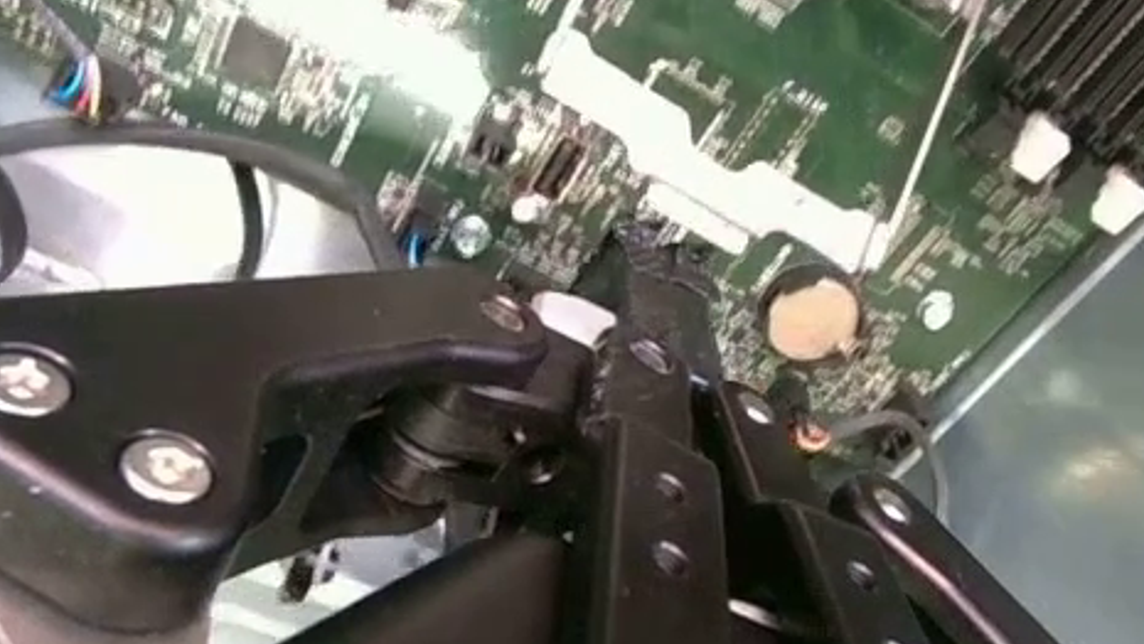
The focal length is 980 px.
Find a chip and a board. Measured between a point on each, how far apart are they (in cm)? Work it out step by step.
Chip: at (254, 60), depth ≈ 18.2 cm
Board: at (357, 1), depth ≈ 17.6 cm
Offset in the image plane ≈ 2.2 cm
Depth offset = 18.2 − 17.6 = 0.6 cm
Distance = √(offset in the image plane² + depth offset²) = √(2.2² + 0.6²) = 2.3 cm
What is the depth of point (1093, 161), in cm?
17.3
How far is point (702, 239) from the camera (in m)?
0.202
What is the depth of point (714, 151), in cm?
19.1
